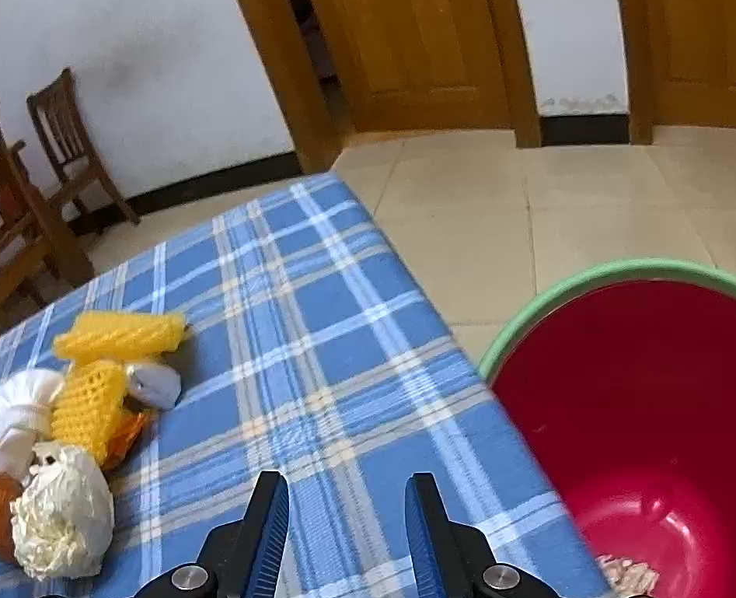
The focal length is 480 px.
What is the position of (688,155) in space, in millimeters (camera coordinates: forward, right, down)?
(1451, 1191, -578)

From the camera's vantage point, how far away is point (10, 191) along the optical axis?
1.316 meters

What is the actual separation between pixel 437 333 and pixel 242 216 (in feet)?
0.919

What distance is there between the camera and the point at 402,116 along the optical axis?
2.114 m

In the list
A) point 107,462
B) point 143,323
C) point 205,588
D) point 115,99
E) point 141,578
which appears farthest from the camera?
point 115,99

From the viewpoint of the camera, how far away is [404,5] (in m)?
1.744

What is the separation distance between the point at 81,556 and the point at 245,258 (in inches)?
10.47

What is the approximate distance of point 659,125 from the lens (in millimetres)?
1683

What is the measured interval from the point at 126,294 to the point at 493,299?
873mm

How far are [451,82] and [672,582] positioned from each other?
1975mm

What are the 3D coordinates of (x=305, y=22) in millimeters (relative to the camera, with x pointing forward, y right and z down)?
(2090, -293, -1384)

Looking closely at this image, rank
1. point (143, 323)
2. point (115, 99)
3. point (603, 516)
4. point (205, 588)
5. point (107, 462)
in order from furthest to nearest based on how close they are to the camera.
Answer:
point (115, 99), point (603, 516), point (143, 323), point (107, 462), point (205, 588)

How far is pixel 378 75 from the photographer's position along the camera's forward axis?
79.91 inches

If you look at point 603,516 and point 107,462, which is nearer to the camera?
point 107,462

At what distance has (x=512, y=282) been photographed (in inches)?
45.06

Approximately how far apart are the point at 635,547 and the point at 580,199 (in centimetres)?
121.5

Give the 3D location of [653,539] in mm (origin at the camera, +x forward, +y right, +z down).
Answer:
(349, 271, 213)

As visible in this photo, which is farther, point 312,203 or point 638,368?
point 312,203

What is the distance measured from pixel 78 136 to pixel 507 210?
1993 mm

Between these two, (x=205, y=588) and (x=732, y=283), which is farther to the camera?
(x=732, y=283)

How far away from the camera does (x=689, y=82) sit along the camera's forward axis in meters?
1.518

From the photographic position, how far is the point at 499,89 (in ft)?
5.909

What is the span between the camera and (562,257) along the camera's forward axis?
46.30 inches
